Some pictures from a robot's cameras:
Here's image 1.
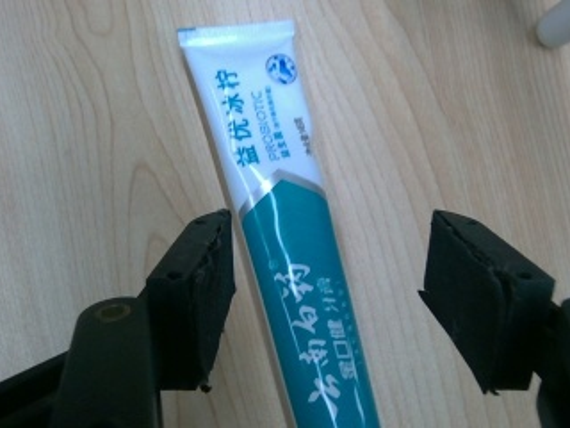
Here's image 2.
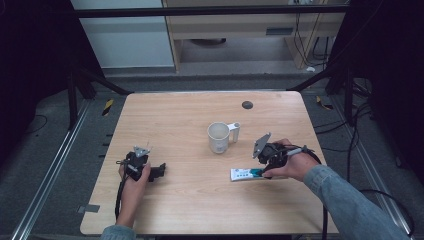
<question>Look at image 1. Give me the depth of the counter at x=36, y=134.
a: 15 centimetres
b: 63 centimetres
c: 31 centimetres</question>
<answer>a</answer>
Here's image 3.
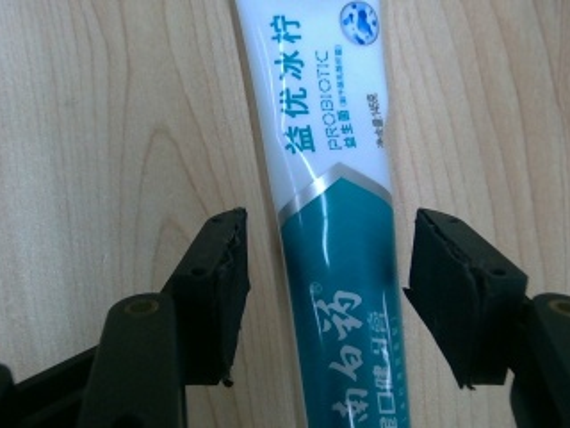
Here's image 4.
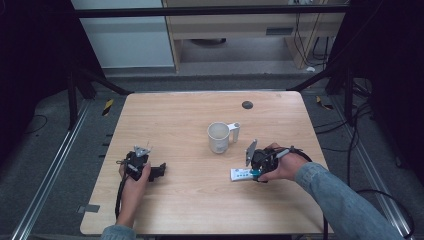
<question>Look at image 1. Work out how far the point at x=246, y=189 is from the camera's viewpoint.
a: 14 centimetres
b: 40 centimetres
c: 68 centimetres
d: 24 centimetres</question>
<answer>a</answer>
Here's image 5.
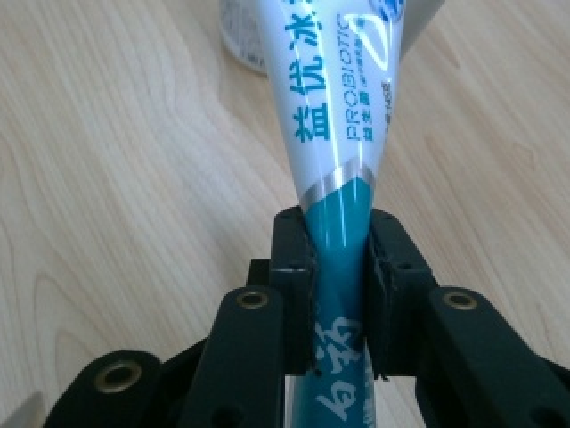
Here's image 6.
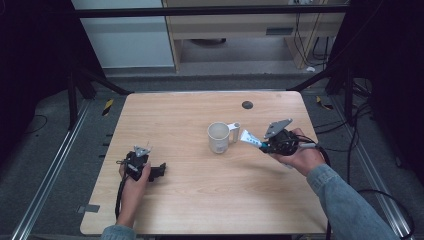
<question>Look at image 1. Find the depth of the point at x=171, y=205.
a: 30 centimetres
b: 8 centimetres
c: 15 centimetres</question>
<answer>c</answer>
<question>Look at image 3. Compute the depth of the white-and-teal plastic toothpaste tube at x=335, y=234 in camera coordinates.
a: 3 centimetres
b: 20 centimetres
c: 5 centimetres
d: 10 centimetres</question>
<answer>d</answer>
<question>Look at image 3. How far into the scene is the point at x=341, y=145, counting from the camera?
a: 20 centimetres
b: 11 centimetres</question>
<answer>b</answer>
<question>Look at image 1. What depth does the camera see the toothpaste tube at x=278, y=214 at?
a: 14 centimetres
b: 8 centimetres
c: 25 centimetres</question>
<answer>a</answer>
